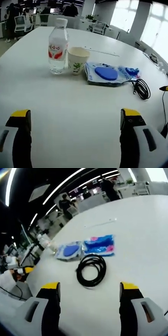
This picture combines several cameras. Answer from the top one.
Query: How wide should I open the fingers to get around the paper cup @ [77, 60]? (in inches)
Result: 2.2
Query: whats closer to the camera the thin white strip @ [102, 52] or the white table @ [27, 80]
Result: white table
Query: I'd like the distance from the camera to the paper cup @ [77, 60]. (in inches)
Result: 9.4
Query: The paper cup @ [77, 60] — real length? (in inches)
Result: 3.6
